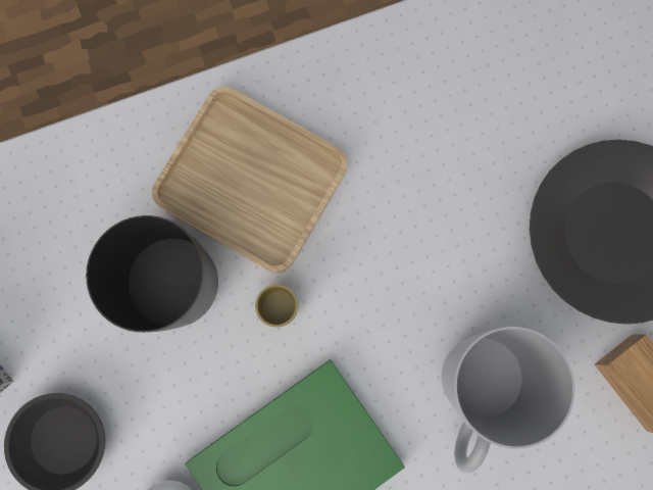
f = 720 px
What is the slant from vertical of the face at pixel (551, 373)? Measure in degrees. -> 4
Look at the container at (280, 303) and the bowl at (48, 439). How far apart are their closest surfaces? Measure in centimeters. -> 15.2
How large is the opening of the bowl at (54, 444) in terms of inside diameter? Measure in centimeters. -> 7.3
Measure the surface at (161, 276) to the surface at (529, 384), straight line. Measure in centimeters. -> 31.9
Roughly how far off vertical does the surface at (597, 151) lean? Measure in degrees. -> 68
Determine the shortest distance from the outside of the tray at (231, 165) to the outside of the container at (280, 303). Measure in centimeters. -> 1.3
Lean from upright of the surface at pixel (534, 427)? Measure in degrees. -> 3
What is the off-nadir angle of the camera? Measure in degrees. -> 7
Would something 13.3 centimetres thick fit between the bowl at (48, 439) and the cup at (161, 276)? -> Nope
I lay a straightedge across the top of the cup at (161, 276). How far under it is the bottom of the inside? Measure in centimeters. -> 9.5
